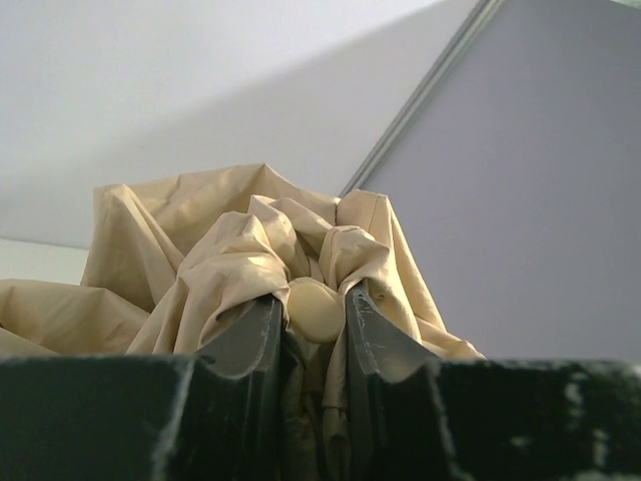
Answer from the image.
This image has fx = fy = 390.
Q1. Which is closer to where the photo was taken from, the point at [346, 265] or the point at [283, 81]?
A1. the point at [346, 265]

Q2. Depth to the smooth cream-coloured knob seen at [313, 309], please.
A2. 117 millimetres

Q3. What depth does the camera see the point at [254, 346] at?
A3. 86 millimetres

